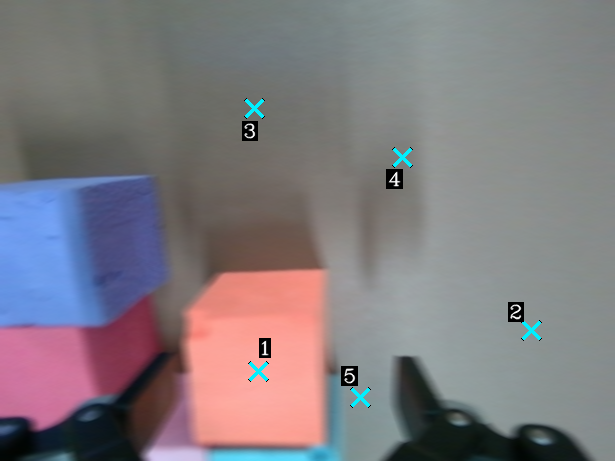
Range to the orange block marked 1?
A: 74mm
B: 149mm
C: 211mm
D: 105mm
B

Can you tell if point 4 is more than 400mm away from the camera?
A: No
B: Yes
A

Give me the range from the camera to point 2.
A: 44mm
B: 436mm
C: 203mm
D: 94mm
C

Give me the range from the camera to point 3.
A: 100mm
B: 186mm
B

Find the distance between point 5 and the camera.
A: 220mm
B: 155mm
A

